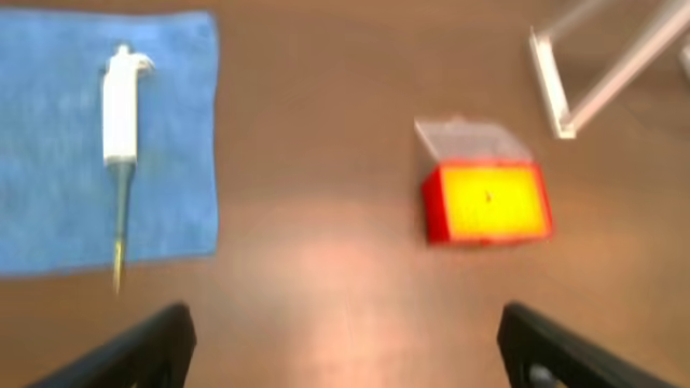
Find the blue cloth. Give the pixel, then the depth in centimeters. Return JSON. Answer: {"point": [54, 194], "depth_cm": 36.4}
Any brown desk in view? Return JSON. Answer: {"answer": true}
Could you work out the distance between point (74, 181) and point (451, 210)? In centimeters, please. Return JSON. Answer: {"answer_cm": 40.3}
For this image, determine the depth of point (71, 112). In centimeters, please. Return JSON. Answer: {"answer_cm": 38.9}
